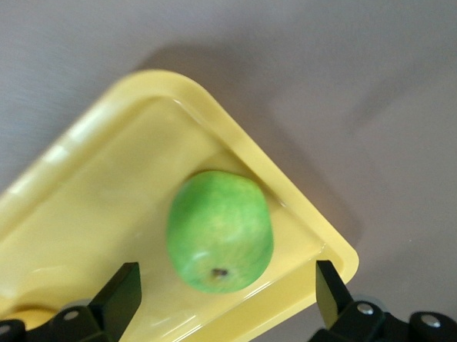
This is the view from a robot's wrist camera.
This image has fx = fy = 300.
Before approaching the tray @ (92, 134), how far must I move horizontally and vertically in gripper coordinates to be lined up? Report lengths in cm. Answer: left: 8.4 cm and up: 7.2 cm
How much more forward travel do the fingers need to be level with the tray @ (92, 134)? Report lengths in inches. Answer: 1.1 in
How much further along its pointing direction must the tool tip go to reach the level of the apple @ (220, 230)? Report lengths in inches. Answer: 1.0 in
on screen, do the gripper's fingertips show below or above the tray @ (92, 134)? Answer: below
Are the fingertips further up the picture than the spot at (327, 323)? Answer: yes
